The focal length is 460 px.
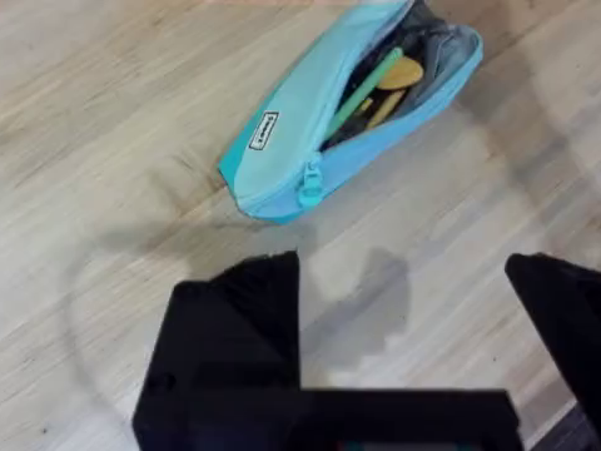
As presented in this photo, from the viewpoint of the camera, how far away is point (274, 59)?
40.5 centimetres

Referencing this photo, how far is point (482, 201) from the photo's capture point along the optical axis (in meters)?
0.433

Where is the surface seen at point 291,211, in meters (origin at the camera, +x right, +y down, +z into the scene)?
(-0.007, -0.011, 0.364)

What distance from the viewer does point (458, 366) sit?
16.32 inches

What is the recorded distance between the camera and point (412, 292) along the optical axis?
1.351 ft

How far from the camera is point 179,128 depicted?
15.11 inches

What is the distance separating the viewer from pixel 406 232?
0.416m

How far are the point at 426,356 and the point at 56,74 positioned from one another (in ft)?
1.290

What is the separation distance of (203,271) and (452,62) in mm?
265

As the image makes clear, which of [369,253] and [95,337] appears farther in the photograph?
[369,253]

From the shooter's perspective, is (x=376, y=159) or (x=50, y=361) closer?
(x=50, y=361)

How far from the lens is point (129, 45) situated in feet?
1.251

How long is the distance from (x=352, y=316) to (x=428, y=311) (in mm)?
72

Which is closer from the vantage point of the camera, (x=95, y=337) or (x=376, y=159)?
(x=95, y=337)

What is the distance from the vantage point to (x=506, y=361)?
1.391ft

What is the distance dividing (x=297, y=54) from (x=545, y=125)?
0.837 ft

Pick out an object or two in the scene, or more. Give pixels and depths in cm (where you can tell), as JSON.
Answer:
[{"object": "light green pen", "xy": [366, 85], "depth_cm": 37.4}, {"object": "pouch", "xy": [334, 107]}]

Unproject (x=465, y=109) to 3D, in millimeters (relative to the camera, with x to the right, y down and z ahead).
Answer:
(157, -111, 437)
